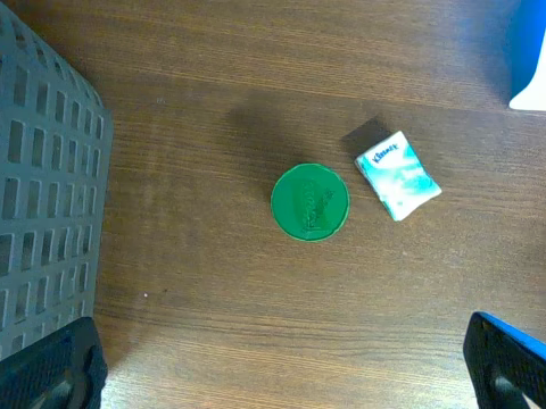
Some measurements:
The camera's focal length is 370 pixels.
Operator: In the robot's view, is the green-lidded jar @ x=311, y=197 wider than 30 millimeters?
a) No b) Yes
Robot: b
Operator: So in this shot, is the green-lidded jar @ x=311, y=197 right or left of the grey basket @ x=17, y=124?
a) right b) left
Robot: a
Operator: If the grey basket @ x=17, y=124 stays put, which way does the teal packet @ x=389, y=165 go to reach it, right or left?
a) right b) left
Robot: b
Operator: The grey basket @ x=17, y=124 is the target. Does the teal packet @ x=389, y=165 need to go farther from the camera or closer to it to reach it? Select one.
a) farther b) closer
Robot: b
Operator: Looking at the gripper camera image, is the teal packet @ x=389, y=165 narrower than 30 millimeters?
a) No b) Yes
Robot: a
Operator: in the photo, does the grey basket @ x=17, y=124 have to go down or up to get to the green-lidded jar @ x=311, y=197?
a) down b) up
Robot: a
